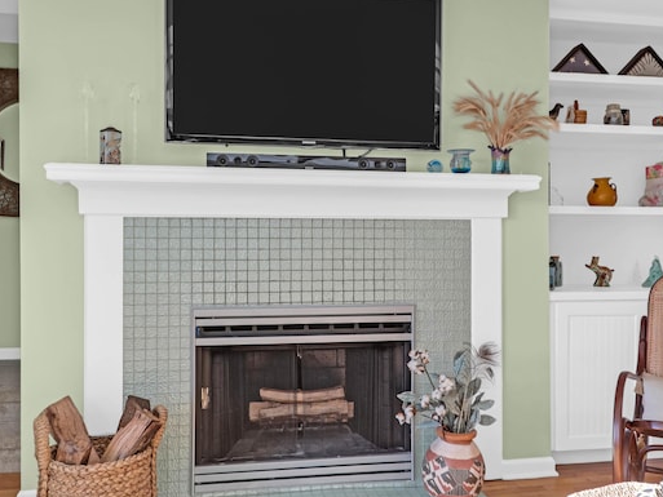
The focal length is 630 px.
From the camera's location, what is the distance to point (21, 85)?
9.29ft

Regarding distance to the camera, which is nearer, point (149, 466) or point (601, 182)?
point (149, 466)

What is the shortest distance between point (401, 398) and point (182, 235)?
1.26 metres

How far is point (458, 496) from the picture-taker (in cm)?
277

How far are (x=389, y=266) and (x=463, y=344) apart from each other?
21.5 inches

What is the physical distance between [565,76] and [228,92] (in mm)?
1811

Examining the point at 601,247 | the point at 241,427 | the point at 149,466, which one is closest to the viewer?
the point at 149,466

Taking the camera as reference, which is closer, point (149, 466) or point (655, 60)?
point (149, 466)

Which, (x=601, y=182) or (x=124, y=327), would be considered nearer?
(x=124, y=327)

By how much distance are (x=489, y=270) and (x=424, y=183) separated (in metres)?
0.61

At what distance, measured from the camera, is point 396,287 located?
10.2ft

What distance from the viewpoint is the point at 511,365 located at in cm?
322

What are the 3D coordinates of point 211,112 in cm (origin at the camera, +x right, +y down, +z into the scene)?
(-55, -62, 292)

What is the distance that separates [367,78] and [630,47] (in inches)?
73.9

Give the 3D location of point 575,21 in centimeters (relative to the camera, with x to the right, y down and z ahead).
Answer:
(134, -125, 345)

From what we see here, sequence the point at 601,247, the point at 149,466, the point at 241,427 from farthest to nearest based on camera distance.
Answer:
the point at 601,247
the point at 241,427
the point at 149,466

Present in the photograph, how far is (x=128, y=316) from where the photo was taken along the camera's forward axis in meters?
2.88

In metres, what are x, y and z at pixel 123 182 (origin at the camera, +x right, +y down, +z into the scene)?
(-0.89, -0.28, 2.74)

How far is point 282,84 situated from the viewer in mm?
2986

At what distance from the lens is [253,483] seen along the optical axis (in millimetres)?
3013

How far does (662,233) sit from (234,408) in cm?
277

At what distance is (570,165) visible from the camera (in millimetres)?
3788

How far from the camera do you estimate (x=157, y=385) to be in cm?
291
